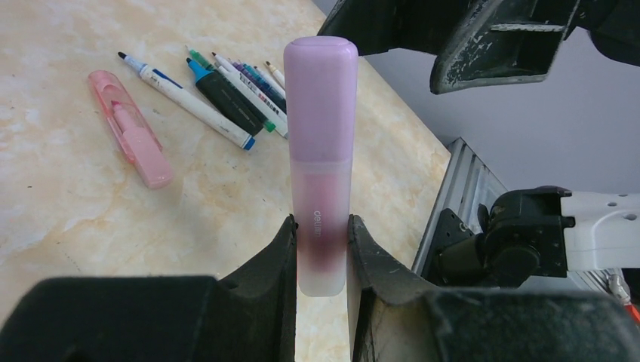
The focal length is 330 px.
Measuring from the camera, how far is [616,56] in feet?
0.692

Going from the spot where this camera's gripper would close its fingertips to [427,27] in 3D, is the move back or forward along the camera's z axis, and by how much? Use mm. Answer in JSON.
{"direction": "forward", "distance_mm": 48}

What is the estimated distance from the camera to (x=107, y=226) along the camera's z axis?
0.225 meters

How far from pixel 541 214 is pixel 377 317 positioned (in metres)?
0.309

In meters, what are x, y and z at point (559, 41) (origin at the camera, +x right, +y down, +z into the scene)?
(0.109, -0.065, 0.149)

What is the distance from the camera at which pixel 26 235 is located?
0.198 metres

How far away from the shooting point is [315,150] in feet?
0.377

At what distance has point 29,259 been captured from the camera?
194mm

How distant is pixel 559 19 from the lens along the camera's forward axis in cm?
14.7

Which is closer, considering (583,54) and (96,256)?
(96,256)

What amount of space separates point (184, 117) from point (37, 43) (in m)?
0.118

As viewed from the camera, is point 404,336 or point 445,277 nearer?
point 404,336

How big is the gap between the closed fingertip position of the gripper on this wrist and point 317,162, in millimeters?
41

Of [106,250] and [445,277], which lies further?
[445,277]

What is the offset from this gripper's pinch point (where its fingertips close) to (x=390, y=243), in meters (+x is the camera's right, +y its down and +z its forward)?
(0.077, 0.055, 0.237)

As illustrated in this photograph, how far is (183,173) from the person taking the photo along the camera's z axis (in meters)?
0.275

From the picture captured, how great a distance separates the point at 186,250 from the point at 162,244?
1.7 centimetres

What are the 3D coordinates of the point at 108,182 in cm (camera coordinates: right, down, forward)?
(-16.0, 0.1, 23.8)

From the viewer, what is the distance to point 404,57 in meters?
0.579

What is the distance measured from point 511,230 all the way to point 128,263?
12.80 inches

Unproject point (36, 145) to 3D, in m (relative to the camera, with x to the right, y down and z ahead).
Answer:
(-0.199, -0.025, 0.222)

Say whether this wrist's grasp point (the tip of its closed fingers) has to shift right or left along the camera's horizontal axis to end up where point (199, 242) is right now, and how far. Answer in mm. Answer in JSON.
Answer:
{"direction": "left", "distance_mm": 99}

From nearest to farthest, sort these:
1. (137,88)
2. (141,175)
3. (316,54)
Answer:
(316,54) → (141,175) → (137,88)

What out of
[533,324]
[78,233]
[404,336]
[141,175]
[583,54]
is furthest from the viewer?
[583,54]

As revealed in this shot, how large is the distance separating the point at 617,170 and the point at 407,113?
1.207ft

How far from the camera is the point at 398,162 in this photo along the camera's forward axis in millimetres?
475

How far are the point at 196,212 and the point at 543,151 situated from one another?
1.951ft
